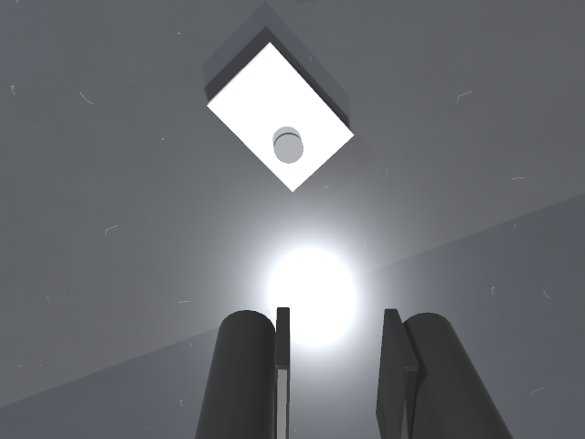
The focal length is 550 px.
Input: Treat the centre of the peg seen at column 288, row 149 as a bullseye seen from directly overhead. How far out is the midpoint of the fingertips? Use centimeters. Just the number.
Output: 2.2
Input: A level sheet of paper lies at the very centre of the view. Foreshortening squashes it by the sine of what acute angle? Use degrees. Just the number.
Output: 70
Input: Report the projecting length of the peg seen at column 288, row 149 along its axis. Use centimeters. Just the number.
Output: 0.7
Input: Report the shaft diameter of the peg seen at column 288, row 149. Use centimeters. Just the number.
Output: 2.0
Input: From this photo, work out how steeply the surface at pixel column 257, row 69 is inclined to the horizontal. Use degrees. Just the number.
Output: 0
